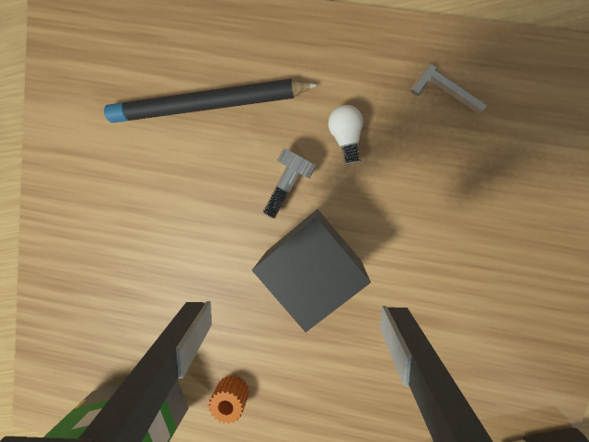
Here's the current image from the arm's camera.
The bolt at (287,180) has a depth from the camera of 0.207 m.
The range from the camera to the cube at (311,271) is 0.182 m.
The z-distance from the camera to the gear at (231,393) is 0.229 m.
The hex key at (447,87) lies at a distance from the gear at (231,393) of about 0.247 m.
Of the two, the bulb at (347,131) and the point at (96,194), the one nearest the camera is the bulb at (347,131).
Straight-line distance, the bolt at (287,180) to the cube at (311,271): 0.061 m.
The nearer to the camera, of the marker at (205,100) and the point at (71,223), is the marker at (205,100).
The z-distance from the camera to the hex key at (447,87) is 0.202 m.
